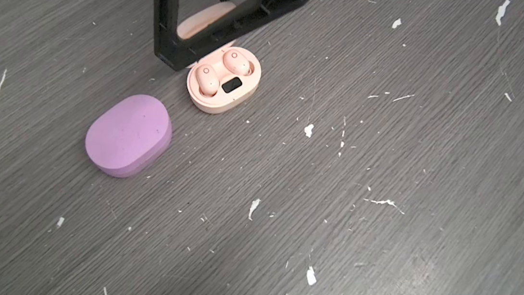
The peach charging case at pixel [224, 100] has a depth from the camera of 24.2 cm.
Side to side, the width of the lilac case at pixel [128, 136] is about 5.9 cm.
From the look of it, the lilac case at pixel [128, 136] is 21.7 cm from the camera.
